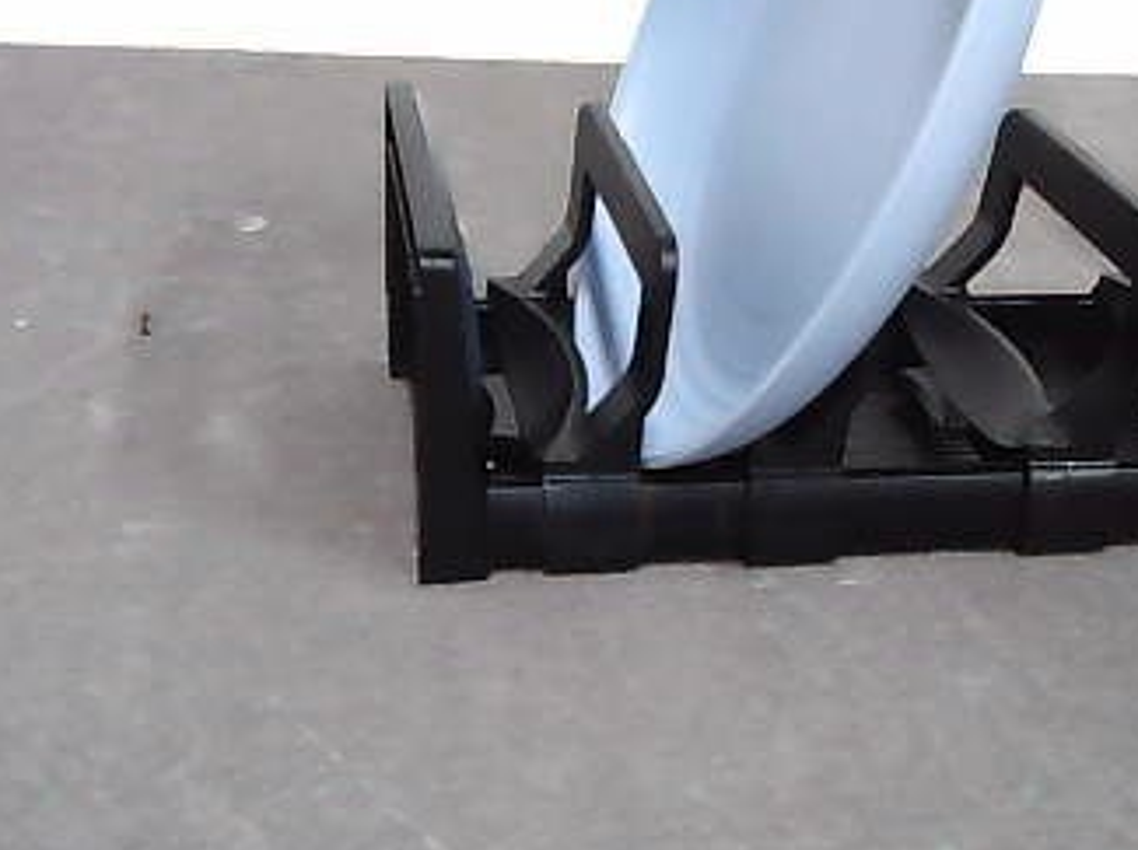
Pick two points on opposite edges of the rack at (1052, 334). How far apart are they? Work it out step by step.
True size ~ 11.6 cm
Endpoints: (1052, 127), (1052, 550)
Size in pixels = 550 - 127 = 423 px
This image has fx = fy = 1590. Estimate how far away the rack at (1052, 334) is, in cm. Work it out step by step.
Distance = focal length * true size / size in pixels = 1590 * 11.6 / 423 = 43.6 cm
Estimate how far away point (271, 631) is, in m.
0.348
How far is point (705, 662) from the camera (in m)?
0.352
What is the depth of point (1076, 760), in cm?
33.3
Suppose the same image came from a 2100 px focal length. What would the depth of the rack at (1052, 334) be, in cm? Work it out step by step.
Distance = focal length * true size / size in pixels = 2100 * 11.6 / 423 = 57.6 cm
